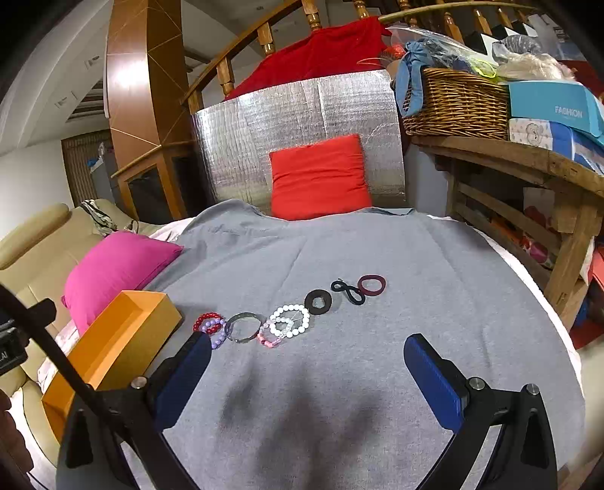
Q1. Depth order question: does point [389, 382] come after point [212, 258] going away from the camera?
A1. no

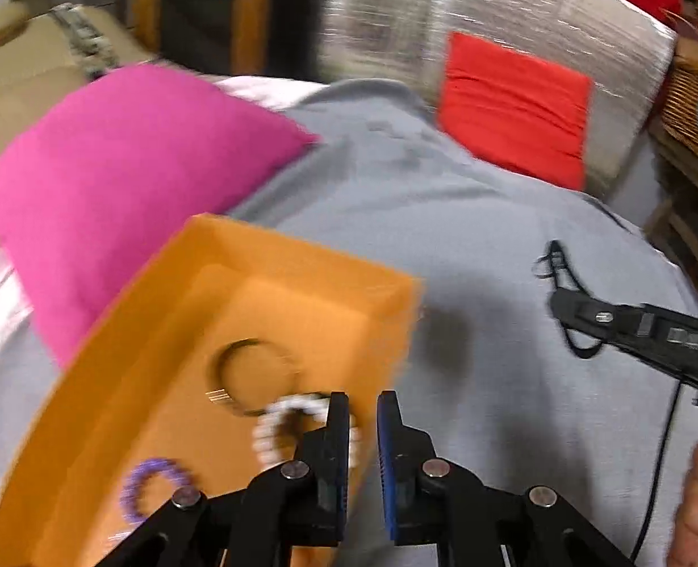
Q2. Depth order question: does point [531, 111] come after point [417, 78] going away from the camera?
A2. no

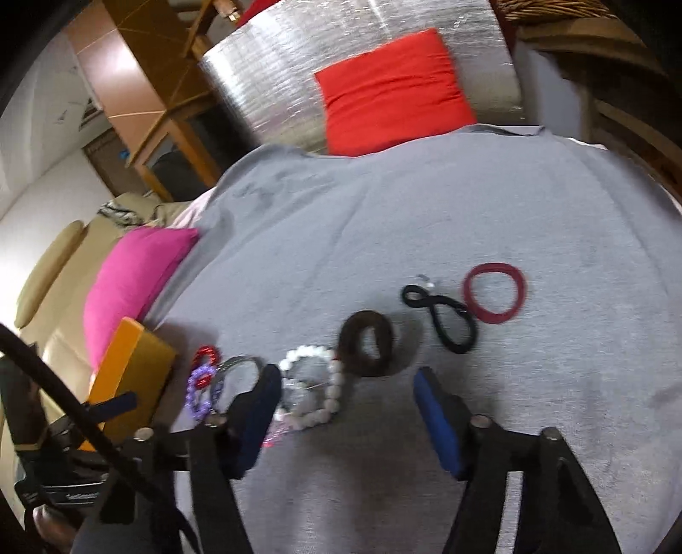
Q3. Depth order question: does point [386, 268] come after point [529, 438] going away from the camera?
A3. yes

